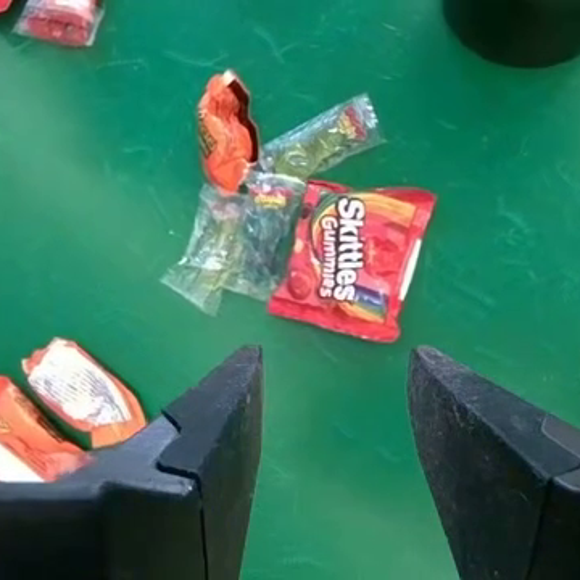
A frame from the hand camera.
<question>Would the red pack at pixel 342,290 remain out ahead of the end effector after it moves 0.079 m forward? (Y/N)</question>
<answer>Y</answer>
<question>Relative to the gripper's current aim, how far over and up or down is the black cup? Use a full sentence.</question>
<answer>Centering the claw on the black cup means moving it 0.114 m right and 0.085 m up.</answer>
<question>I need to center on the orange packet at pixel 227,131. Shift left or right? Use a full sentence.</question>
<answer>To grasp the orange packet at pixel 227,131, the jaws have to slide left.</answer>
<question>how far do the fingers have to go forward to get to the black cup
Use a full sentence.</question>
<answer>Only counting the approach direction, the black cup is forward of the fingertip plane by 0.225 m.</answer>
<question>wrist view, how much up or down to line the jaws with the orange packet at pixel 227,131? Use a full sentence.</question>
<answer>The tool-frame vertical offset from the gripper line to the orange packet at pixel 227,131 comes out to 0.031 m up.</answer>
<question>What forward advance puts the fingertips level with the orange packet at pixel 227,131? Use a full sentence.</question>
<answer>Moving straight along its axis, the tool tip reaches the level of the orange packet at pixel 227,131 after 0.238 m.</answer>
